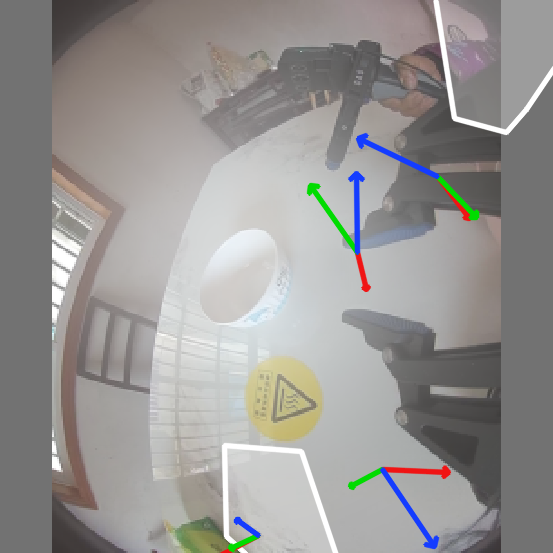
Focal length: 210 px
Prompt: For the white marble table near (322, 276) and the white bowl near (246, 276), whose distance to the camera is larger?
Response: That would be the white bowl.

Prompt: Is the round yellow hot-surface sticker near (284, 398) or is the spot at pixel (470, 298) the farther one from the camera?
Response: The farther one is the round yellow hot-surface sticker near (284, 398).

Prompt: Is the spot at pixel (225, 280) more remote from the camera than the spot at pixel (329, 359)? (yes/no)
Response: Yes.

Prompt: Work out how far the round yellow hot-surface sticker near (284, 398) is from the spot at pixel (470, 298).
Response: Straight line: 212 mm.

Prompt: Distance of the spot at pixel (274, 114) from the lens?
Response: Somewhere near 1450 mm.

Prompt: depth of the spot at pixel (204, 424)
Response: Depth: 233 mm.

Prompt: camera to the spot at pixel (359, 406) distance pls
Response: It's about 161 mm away.

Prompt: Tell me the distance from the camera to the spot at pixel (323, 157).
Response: It's about 337 mm away.

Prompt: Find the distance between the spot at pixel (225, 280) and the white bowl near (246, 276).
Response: ~32 mm

